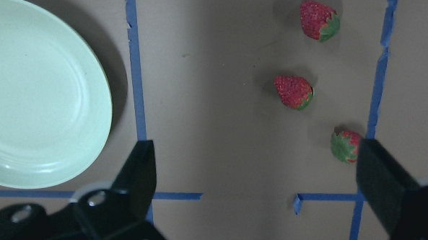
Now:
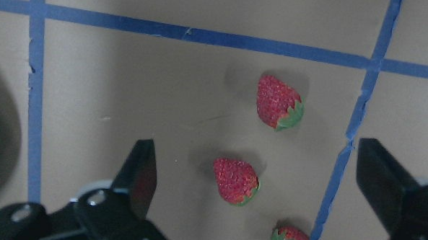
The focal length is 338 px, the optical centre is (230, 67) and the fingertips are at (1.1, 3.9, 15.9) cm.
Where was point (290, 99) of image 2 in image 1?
[327, 12]
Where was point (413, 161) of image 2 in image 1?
out of view
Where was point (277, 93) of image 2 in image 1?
[316, 9]
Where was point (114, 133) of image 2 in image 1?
[193, 68]
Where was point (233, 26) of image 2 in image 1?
out of view
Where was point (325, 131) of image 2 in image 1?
[362, 42]
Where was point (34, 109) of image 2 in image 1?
[134, 56]
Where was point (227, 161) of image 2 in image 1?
[285, 77]
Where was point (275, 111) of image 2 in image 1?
[316, 23]
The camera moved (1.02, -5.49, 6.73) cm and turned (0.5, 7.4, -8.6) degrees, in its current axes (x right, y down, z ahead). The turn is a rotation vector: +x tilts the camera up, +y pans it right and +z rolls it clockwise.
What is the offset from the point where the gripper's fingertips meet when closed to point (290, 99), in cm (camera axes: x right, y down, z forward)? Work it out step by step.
Same point in image 1: (327, 12)
Lens distortion: small
Corrected for the turn = (327, 12) rotated by (-0.5, -7.4, 8.6) degrees = (288, 28)
Disparity in y = 28 - 99 = -71 px
Pixels from centre = 28 - 67 = -39 px
Depth = (focal length * move down - pixels from centre * move ahead) / disparity = (338 * (-5.49) - (-39) * 6.73) / (-71) = (-1855.62 - (-262.47)) / (-71) = -1593.15 / (-71) = 22.4 cm
Right of the camera = (x - centre x) * depth / focal length = (290 - 230) * 22.4 / 338 = 4.0 cm
Down from the camera = (y - centre y) * depth / focal length = (99 - 67) * 22.4 / 338 = 2.1 cm
From the fingertips = (right, down, depth) - fingertips = (4.0, 2.1, 22.4) - (1.1, 3.9, 15.9) = (2.9, -1.8, 6.5) cm
Between the fingers? no
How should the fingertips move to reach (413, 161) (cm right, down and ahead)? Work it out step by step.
Same point in image 1: out of view, so can't triangulate
Estimated depth: about 27.7 cm
Right of the camera = (x - centre x) * depth / focal length = (413 - 230) * 27.7 / 338 = 15.0 cm
Down from the camera = (y - centre y) * depth / focal length = (161 - 67) * 27.7 / 338 = 7.7 cm
From the fingertips = (right, down, depth) - fingertips = (15.0, 7.7, 27.7) - (1.1, 3.9, 15.9) = (13.9, 3.8, 11.8) cm
Between the fingers? no
